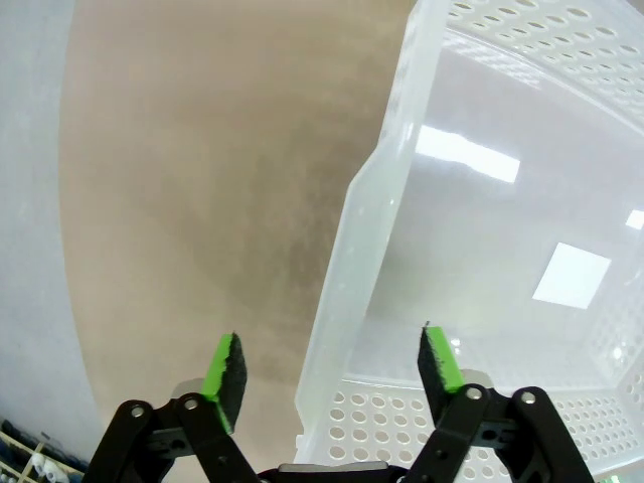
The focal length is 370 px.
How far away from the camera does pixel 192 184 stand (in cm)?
15.5

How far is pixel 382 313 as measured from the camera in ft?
0.603

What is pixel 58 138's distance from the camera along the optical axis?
0.471ft

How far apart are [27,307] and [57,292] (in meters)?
0.046

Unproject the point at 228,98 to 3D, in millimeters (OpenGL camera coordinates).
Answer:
(-39, 62, -140)

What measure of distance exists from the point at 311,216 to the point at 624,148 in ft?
0.571

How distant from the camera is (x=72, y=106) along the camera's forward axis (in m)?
0.138

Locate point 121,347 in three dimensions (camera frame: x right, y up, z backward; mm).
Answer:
(-125, -63, -197)

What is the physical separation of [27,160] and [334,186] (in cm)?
16.7

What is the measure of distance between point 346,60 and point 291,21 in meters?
0.028

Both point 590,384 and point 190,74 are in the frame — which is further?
point 590,384

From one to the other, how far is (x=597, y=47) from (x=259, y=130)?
138mm

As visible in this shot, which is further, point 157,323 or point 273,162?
point 157,323

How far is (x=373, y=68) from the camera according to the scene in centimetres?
13.5

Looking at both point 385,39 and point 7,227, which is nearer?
point 385,39

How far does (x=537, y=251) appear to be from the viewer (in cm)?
16.8

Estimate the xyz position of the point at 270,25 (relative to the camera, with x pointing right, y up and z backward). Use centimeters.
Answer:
(-2.1, 8.9, -12.7)

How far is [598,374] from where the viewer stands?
211 mm

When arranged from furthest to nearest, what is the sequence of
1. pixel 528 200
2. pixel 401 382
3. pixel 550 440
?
pixel 401 382 → pixel 528 200 → pixel 550 440

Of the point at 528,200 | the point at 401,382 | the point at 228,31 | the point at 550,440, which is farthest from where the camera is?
the point at 401,382

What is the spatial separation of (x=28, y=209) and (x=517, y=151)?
260mm

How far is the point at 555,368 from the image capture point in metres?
0.205

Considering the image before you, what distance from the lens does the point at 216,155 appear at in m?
0.150
